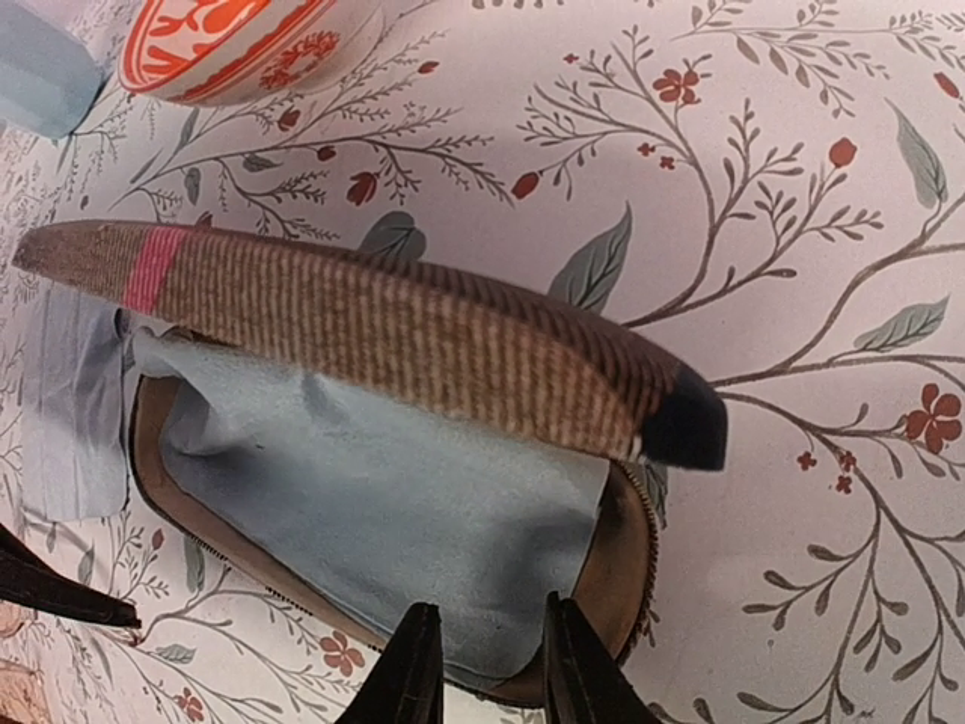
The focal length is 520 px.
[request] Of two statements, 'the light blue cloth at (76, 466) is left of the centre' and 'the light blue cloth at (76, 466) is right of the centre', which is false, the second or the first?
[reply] the second
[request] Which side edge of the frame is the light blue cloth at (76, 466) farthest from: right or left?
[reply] right
